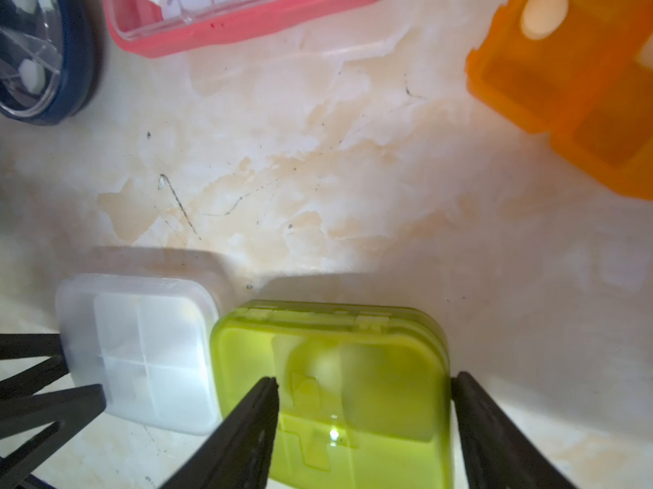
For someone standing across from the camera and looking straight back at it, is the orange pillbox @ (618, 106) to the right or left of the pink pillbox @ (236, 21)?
left
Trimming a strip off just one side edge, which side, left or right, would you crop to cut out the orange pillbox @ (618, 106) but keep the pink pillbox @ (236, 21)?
right
